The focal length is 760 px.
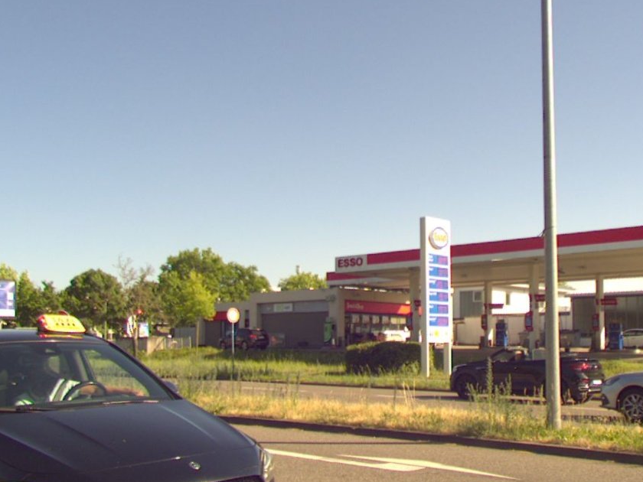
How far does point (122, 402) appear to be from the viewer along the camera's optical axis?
16.0 ft

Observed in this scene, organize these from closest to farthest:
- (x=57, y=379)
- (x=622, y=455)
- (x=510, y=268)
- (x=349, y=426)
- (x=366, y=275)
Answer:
1. (x=57, y=379)
2. (x=622, y=455)
3. (x=349, y=426)
4. (x=510, y=268)
5. (x=366, y=275)

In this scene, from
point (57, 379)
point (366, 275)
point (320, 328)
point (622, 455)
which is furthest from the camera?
point (320, 328)

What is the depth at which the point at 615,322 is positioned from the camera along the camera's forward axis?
46323 mm

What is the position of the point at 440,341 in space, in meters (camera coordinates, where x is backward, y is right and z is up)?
(-31.29, 4.95, -4.07)

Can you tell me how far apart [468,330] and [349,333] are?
582 inches

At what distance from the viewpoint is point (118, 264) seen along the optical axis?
46560mm

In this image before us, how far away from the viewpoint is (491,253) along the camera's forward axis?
127 ft

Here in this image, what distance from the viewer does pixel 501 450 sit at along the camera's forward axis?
9175 millimetres

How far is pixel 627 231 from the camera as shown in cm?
3410

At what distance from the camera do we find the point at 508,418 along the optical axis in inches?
389

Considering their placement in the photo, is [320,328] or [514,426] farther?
[320,328]

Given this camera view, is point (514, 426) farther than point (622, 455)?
Yes

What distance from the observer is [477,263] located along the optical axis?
39.4 meters

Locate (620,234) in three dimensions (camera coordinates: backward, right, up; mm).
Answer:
(-34282, 13507, 276)

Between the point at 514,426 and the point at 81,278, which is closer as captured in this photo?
the point at 514,426

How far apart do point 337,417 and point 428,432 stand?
173 cm

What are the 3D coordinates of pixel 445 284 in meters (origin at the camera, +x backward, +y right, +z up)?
(-32.08, 5.26, -1.79)

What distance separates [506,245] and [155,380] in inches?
1355

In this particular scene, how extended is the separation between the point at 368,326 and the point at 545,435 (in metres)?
48.5

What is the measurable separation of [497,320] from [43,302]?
131 ft

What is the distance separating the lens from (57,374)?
19.0 ft

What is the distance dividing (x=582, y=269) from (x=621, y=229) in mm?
9440
